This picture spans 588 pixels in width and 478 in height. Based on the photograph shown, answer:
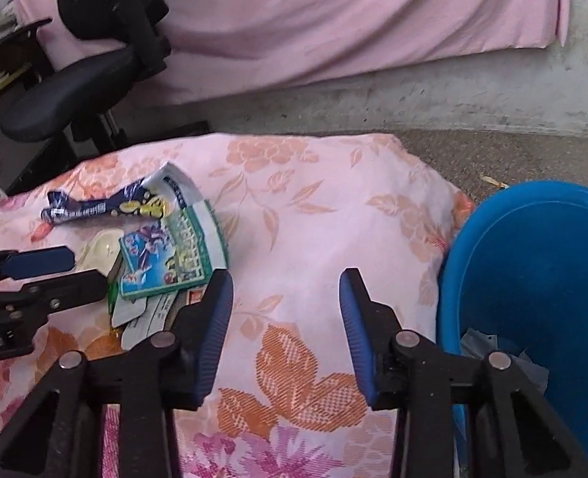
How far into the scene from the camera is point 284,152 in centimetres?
23.9

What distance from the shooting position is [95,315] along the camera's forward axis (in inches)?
6.18

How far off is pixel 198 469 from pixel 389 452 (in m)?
0.074

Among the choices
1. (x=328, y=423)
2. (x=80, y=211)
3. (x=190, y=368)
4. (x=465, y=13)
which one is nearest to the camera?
(x=190, y=368)

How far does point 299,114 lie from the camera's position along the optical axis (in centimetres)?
104.1

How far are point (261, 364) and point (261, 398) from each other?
0.016m

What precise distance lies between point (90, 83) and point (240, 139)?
1.509 feet

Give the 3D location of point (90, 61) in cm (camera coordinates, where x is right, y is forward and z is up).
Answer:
(-53.8, 61.3, 45.1)

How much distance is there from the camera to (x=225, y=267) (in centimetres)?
17.0

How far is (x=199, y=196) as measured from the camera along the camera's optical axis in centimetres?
20.4

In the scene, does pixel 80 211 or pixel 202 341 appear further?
pixel 80 211

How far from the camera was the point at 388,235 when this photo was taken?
175mm

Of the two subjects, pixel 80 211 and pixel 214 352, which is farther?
pixel 80 211

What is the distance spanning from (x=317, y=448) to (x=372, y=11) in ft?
2.980

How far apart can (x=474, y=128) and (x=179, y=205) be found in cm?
114.0

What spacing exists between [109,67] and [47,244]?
1.628ft

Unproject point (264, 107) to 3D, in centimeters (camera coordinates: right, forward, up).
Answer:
(-10.2, 103.2, 45.4)

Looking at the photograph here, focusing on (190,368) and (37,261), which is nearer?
(190,368)

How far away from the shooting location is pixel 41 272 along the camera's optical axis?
0.538ft

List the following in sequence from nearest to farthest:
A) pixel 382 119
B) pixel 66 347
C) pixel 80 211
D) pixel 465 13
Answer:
pixel 66 347
pixel 80 211
pixel 465 13
pixel 382 119

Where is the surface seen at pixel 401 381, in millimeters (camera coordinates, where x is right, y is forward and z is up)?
(27, 73, -37)

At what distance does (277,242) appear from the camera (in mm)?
184

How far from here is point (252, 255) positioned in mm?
182
